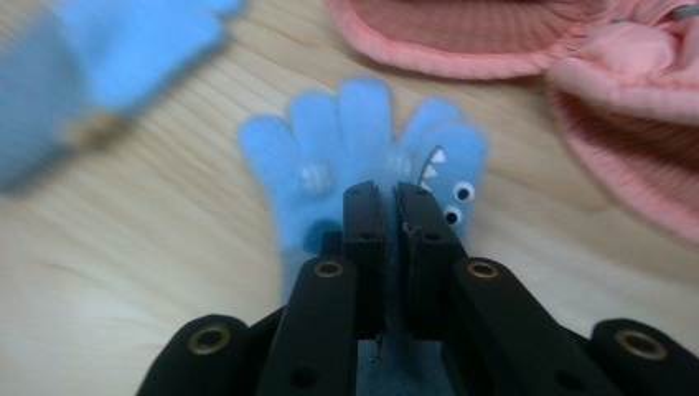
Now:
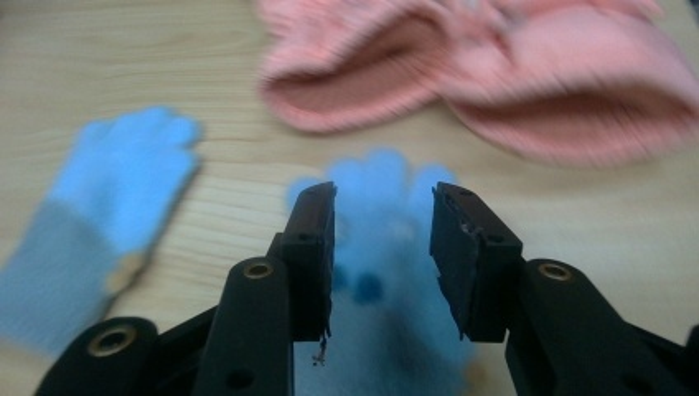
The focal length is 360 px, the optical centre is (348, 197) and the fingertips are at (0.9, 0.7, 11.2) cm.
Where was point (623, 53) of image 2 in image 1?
out of view
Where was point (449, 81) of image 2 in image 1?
[567, 58]
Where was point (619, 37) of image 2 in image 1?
out of view
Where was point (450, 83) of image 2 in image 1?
[568, 60]
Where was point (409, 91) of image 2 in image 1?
[508, 53]
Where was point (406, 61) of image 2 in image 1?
[524, 12]
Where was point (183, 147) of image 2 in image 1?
[218, 17]
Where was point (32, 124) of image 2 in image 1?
out of view
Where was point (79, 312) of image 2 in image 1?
[16, 148]
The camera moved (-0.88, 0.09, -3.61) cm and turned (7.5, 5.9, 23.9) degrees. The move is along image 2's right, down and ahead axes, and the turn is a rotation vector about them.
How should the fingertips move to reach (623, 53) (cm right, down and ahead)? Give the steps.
Match in image 1: out of view, so can't triangulate
Estimated depth ≈ 12.6 cm
Right of the camera = (x - centre x) × depth / focal length = (623 - 348) × 12.6 / 360 = 9.6 cm
Down from the camera = (y - centre y) × depth / focal length = (53 - 197) × 12.6 / 360 = -5.0 cm
From the fingertips = (right, down, depth) - fingertips = (9.6, -5.0, 12.6) - (0.9, 0.7, 11.2) = (8.7, -5.7, 1.4) cm
Would the fingertips close on that exact spot? no
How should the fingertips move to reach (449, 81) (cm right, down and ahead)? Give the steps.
Match in image 1: (567, 58)
Lens distortion: small
Without the rotation = (567, 58) rotated by (-7.5, -5.9, -23.9) degrees = (453, 52)
Shift in y = 52 - 81 = -29 px
Pixels from centre = 52 - 197 = -145 px
Depth = (focal length × move down - pixels from centre × move ahead) / shift = (360 × 0.09 - (-145) × (-3.61)) / (-29) = (32.4 - 523.45) / (-29) = -491.05 / (-29) = 16.9 cm
Right of the camera = (x - centre x) × depth / focal length = (449 - 348) × 16.9 / 360 = 4.7 cm
Down from the camera = (y - centre y) × depth / focal length = (81 - 197) × 16.9 / 360 = -5.4 cm
From the fingertips = (right, down, depth) - fingertips = (4.7, -5.4, 16.9) - (0.9, 0.7, 11.2) = (3.8, -6.1, 5.7) cm
Would the fingertips close on that exact spot? no
